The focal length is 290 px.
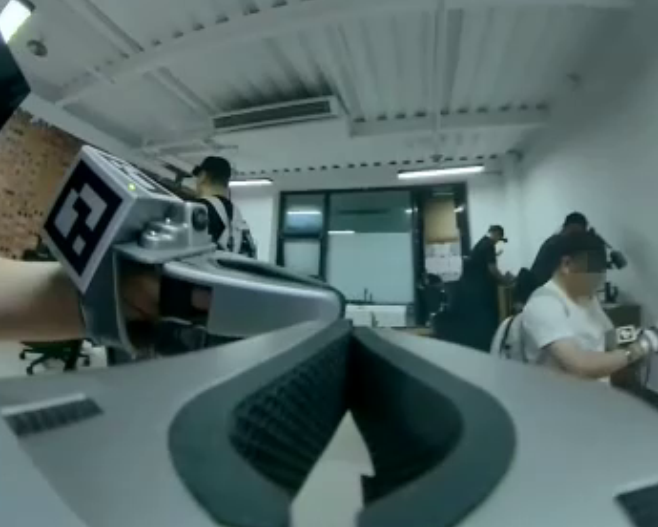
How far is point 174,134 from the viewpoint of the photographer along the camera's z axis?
3459mm

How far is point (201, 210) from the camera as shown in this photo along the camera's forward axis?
0.681 ft

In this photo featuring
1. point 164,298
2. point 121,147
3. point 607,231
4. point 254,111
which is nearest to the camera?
point 164,298

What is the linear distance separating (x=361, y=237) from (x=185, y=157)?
3.177m

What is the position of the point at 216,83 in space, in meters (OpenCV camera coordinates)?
(-1.225, -1.790, 2.496)

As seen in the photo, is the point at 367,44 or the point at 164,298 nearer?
the point at 164,298

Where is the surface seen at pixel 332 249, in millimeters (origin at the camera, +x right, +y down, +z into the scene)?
(63, -239, 5027)

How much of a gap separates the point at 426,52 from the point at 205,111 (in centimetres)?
261.6

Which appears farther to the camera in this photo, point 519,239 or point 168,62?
point 519,239

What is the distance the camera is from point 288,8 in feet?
4.857

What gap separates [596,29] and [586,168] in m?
1.295

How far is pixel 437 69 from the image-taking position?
6.810 ft

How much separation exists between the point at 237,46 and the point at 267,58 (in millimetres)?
296

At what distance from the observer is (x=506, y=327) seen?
1202mm

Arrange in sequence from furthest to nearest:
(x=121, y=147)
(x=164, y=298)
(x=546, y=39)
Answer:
1. (x=121, y=147)
2. (x=546, y=39)
3. (x=164, y=298)

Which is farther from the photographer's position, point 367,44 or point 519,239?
point 519,239

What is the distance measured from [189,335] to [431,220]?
4.769 m

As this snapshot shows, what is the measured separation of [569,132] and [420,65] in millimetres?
1784

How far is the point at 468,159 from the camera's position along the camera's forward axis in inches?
164.81

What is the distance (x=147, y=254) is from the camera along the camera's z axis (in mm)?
143

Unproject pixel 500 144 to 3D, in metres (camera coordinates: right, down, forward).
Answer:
(2.566, -1.635, 3.573)

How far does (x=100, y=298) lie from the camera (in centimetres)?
13.9

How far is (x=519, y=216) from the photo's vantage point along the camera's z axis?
3930 mm
